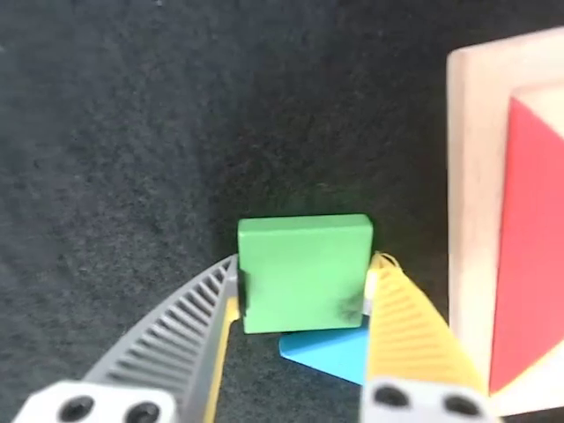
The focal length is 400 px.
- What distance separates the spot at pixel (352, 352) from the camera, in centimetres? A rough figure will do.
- Roughly 11 cm.
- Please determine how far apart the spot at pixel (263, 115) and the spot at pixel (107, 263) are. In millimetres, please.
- Roughly 60 mm.
